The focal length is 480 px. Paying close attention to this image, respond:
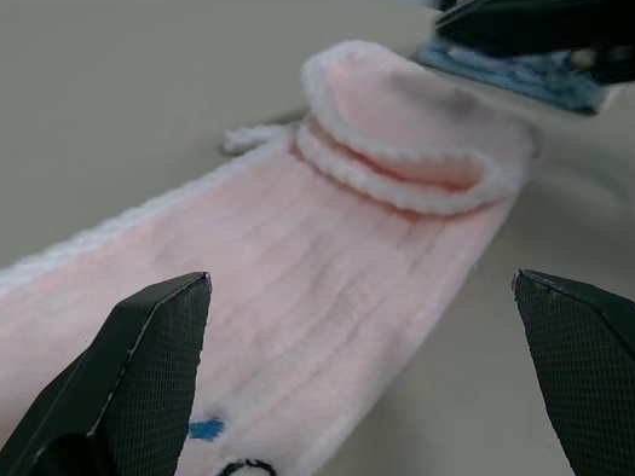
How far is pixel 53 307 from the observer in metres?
0.145

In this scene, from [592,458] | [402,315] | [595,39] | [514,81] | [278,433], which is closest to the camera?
[592,458]

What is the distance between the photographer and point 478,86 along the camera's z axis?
0.430 m

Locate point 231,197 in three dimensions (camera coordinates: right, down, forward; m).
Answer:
(-0.037, -0.017, 0.206)

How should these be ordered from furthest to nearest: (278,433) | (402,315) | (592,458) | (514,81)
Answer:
(514,81) > (402,315) > (278,433) > (592,458)

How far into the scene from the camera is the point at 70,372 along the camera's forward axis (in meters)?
0.065

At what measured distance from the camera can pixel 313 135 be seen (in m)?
0.242

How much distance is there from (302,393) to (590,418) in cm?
7.9

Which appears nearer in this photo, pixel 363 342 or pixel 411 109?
pixel 363 342

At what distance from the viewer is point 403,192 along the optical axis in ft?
0.708

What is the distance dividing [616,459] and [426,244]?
0.135 m

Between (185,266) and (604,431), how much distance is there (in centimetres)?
13.3

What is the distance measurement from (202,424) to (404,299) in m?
0.084

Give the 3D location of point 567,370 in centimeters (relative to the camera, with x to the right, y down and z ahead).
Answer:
(4.3, 2.3, 8.1)

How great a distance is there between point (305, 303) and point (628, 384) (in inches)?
4.18

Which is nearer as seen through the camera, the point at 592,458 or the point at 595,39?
the point at 592,458

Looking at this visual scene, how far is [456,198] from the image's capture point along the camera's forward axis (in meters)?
0.212

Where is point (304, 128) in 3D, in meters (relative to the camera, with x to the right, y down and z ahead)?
(-0.007, -0.057, 0.248)

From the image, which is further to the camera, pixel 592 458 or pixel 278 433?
pixel 278 433

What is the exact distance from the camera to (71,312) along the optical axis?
145 millimetres

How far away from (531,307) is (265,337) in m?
0.080

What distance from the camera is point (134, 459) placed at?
6.4 cm

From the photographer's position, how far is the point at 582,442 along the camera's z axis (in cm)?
7.6
